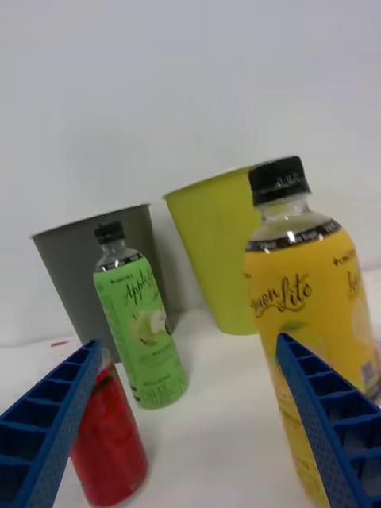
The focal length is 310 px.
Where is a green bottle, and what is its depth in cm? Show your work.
Pixel: (128, 294)
Endpoints: (105, 224), (165, 404)
Apparent span = sqrt((165 - 105)**2 + (404 - 224)**2) = 190 px
Physical span ~ 20.5 cm
Distance from the camera = focal length * physical span / apparent span = 310 * 20.5 / 190 = 33.4 cm
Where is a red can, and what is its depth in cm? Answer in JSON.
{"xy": [109, 456], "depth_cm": 22.6}
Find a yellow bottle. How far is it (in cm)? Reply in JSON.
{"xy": [303, 274], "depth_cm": 15.3}
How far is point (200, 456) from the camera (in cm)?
25.6
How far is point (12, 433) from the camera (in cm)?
8.9
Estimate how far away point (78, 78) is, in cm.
56.1
